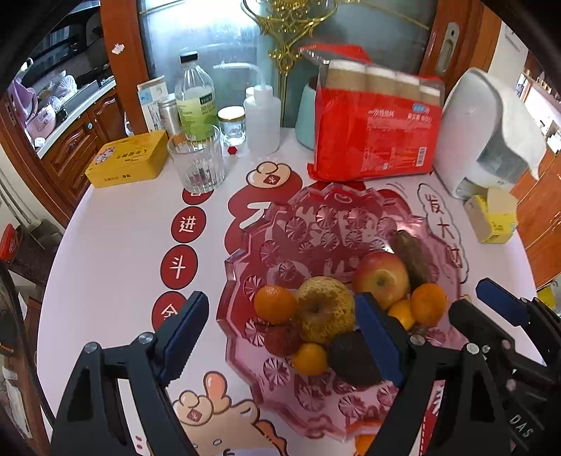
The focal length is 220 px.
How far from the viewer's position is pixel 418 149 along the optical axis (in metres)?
0.32

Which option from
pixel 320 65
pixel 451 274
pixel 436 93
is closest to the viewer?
pixel 451 274

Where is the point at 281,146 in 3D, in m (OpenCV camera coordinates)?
(0.005, -0.181, 0.401)

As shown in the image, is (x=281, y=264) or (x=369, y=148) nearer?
(x=281, y=264)

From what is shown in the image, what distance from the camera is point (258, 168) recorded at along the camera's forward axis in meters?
0.36

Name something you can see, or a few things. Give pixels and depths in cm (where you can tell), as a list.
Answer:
- wrinkled yellow fruit (324, 309): 18.8 cm
- pink glass fruit plate (245, 253)
- white appliance (487, 126)
- red apple (382, 277): 20.6 cm
- drinking glass (196, 161)
- small yellow box (494, 219)

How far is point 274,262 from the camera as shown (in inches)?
9.24

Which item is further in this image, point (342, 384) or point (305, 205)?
point (305, 205)

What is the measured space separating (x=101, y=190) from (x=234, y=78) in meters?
0.36

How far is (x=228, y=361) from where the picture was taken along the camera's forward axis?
5.87 inches

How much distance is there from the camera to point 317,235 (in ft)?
0.86

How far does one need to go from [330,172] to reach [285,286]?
0.20 meters

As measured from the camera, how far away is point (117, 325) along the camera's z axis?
0.21m

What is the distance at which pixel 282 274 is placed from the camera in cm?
24.0

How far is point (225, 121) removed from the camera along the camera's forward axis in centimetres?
35.2

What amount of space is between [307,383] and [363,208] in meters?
0.21

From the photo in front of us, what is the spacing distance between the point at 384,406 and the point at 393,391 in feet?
0.06

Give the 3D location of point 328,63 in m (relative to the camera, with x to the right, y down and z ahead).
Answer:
(0.067, -0.238, 0.217)
